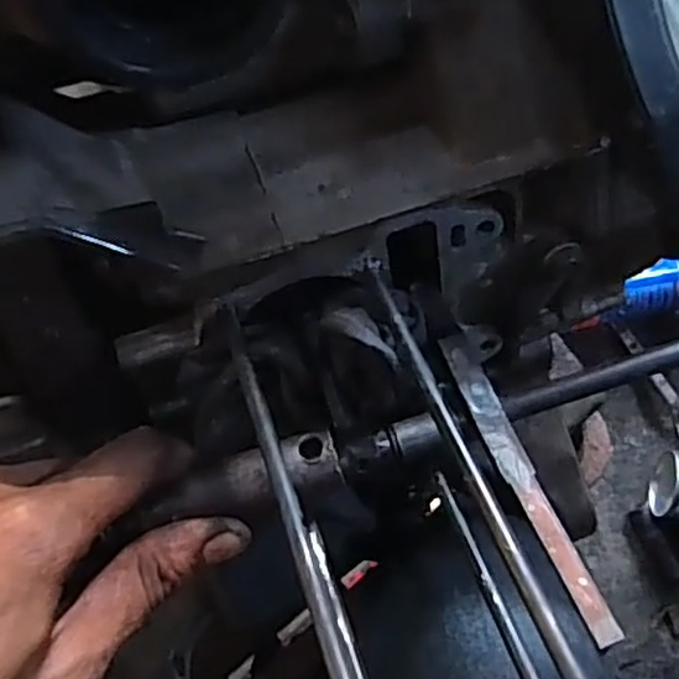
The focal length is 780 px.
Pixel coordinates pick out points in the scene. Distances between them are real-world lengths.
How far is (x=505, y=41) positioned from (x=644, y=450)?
58.8cm

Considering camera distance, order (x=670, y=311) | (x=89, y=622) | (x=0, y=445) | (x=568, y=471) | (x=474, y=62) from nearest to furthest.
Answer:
1. (x=89, y=622)
2. (x=474, y=62)
3. (x=0, y=445)
4. (x=568, y=471)
5. (x=670, y=311)

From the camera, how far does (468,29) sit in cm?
25.1

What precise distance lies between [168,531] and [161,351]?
6.1 cm

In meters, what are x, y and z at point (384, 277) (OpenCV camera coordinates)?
(0.016, -0.021, 0.274)

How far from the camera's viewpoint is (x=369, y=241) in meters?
0.262

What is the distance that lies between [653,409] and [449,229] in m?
0.564

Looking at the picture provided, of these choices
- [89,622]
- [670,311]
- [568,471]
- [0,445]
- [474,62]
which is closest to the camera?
[89,622]

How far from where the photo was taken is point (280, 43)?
10.26 inches

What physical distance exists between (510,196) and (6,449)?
19.5cm

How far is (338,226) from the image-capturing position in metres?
0.258

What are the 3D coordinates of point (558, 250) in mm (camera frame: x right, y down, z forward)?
(79, -32, 278)

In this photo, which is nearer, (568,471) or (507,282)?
(507,282)

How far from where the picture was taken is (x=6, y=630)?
0.203 metres

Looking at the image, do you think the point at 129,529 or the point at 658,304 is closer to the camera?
the point at 129,529

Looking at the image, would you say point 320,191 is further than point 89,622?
Yes

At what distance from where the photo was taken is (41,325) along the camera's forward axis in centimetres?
27.8

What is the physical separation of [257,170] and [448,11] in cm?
7.9

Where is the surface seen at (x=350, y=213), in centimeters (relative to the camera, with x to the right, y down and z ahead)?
(0.5, -4.1, 26.1)

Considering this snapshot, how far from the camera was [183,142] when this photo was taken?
0.905ft

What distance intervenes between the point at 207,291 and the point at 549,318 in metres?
0.145

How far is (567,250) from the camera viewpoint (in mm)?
277

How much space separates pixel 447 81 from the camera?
257mm
